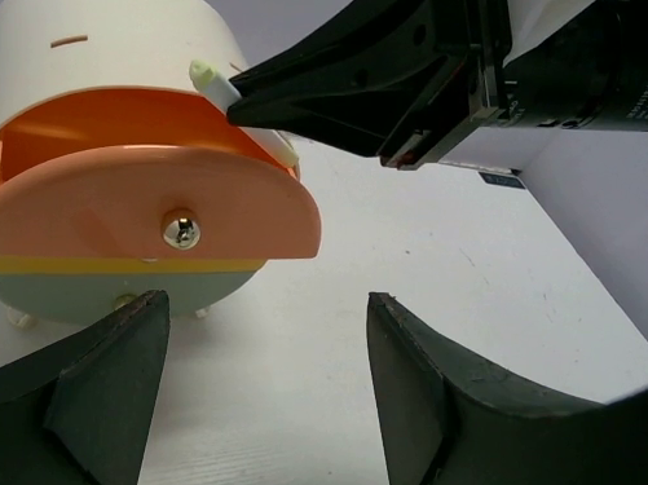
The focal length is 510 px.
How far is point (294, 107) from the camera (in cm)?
23.9
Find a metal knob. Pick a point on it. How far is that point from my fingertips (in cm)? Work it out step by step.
Where the fingertips would meet: pixel (265, 302), depth ≈ 14.9 cm
Metal knob: pixel (183, 233), depth ≈ 27.9 cm
Forward = object depth − fingertip depth = 27.9 − 14.9 = 13.0 cm
Right of the fingertips ≈ -5.0 cm
Down from the fingertips ≈ -2.3 cm
Distance = √(forward² + right² + down²) = √(13.0² + (-5.0)² + (-2.3)²) = 14.1 cm
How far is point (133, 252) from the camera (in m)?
0.299
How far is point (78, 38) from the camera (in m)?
0.310
